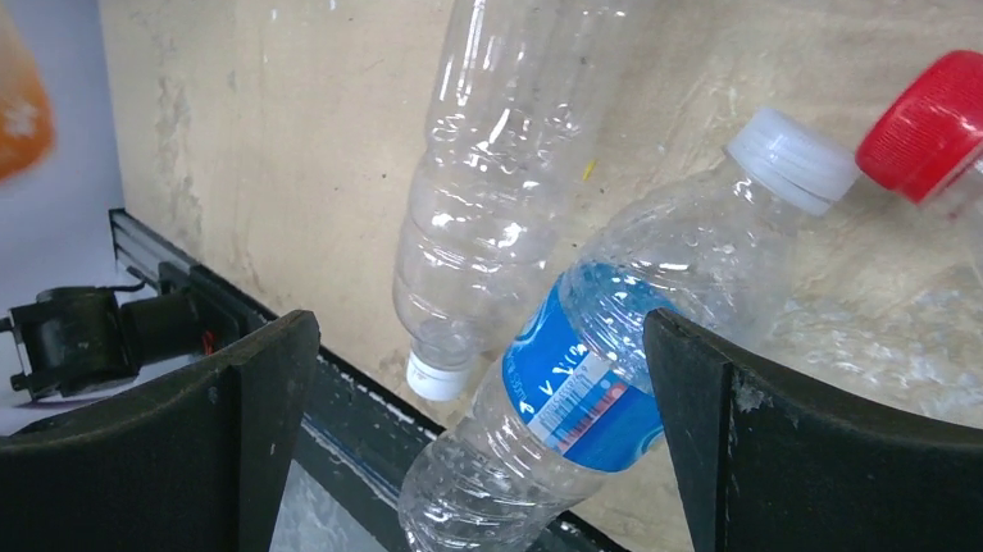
If the white cap near (797,163) tows the red cap near (952,110) behind it, which way is the pair heading in the image, left or right?
[A] right [B] left
B

Suppose a robot must pull the red cap near (952,110), not push it, so it lines up with the image centre. Which side of the red cap near (952,110) should the gripper hold, right or left?
[A] right [B] left
B

If a depth map placed the red cap near (952,110) at the distance where the blue-labelled bottle near (688,255) really is, would the mapped distance for the red cap near (952,110) be too high or too low?
[A] too high [B] too low
A

Moving your eyes downward from the top of the picture, which do you hit first: the blue-labelled bottle near (688,255) or the white cap near (797,163)?
[A] the blue-labelled bottle [B] the white cap
B

If you scatter-plot the objects' pixel coordinates on matplotlib's default y-up axes without inverting them, which of the blue-labelled bottle near (688,255) or the red cap near (952,110) is plotted lower?
[A] the blue-labelled bottle [B] the red cap
B

